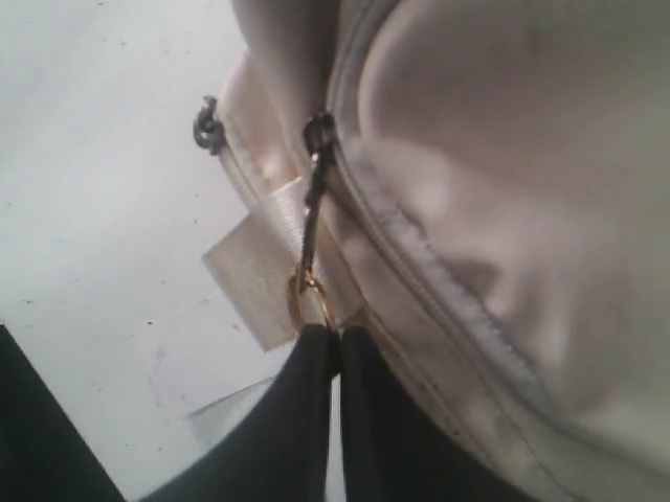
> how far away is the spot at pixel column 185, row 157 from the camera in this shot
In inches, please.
9.7 inches.
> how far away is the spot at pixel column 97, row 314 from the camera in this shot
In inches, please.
10.5 inches.
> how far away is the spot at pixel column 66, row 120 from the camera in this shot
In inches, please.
10.3 inches.
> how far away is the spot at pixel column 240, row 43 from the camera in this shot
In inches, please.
9.2 inches.
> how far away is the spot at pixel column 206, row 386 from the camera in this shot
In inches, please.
10.0 inches.
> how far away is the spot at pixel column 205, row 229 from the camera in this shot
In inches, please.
9.7 inches.
